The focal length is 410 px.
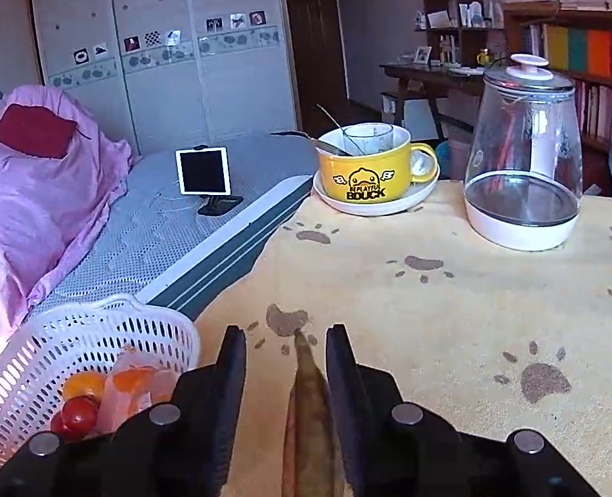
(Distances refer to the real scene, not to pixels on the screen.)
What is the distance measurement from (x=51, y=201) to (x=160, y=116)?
8.026 ft

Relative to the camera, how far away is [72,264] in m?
1.175

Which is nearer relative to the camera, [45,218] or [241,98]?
[45,218]

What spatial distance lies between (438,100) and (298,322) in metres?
2.998

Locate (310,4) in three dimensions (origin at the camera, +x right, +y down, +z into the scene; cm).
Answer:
(9.2, -325.5, 470.4)

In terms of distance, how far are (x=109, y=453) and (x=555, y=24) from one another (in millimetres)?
1994

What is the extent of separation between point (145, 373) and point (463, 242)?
360 mm

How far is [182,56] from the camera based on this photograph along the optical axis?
10.468ft

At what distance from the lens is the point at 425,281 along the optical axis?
38.1 centimetres

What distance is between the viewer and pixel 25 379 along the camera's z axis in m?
0.251

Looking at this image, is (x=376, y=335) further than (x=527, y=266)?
No

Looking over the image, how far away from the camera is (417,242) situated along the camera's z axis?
0.455 m

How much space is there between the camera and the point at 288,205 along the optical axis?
0.611 m

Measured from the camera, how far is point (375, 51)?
153.93 inches

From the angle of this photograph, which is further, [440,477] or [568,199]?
[568,199]

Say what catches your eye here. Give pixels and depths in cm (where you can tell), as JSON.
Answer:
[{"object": "saucer", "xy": [379, 209], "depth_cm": 49.8}, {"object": "brown-spotted banana", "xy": [312, 458]}, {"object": "basket", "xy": [79, 327], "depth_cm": 29.2}, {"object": "yellow paw-print cloth", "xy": [519, 327], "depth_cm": 31.6}, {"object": "glass kettle", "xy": [526, 169]}]

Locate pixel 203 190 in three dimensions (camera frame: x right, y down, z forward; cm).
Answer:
(-37.1, -21.0, 141.9)

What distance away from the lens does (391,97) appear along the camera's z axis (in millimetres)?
3106
